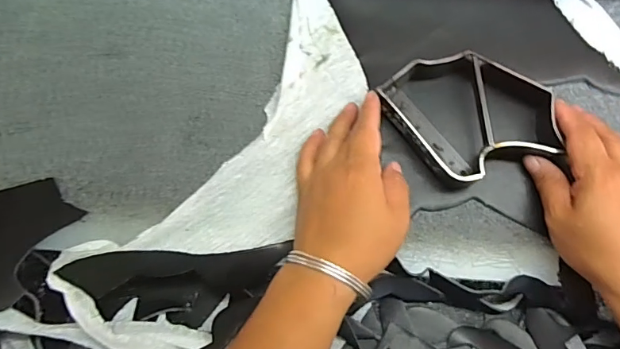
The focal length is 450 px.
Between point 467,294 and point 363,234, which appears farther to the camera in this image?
point 467,294

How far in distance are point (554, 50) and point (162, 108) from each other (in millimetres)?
362

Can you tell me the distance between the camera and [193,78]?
0.42 m

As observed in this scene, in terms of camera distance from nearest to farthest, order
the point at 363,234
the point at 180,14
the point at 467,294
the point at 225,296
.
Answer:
1. the point at 363,234
2. the point at 467,294
3. the point at 225,296
4. the point at 180,14

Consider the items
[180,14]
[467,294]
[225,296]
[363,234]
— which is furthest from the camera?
[180,14]

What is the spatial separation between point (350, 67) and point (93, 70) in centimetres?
23.9

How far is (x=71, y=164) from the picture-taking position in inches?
16.17

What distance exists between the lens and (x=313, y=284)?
30.2cm

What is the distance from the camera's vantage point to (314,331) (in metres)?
0.30

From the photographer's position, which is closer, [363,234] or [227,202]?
[363,234]

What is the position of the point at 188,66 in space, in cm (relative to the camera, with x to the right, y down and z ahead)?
(-11.2, -10.1, 42.5)

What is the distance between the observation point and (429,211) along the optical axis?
372mm

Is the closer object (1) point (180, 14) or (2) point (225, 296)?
(2) point (225, 296)

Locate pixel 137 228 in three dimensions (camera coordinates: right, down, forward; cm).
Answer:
(-14.0, 4.3, 39.0)

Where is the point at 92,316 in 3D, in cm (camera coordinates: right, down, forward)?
(-16.7, 10.8, 37.5)

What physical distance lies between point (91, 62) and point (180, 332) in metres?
0.26

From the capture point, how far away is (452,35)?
0.41 metres

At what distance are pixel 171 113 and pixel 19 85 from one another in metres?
0.15

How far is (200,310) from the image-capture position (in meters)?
0.40

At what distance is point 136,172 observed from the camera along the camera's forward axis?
405 mm

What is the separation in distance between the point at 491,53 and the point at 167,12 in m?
0.31

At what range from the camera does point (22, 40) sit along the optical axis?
45.0 cm

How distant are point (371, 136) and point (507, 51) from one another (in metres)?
0.17
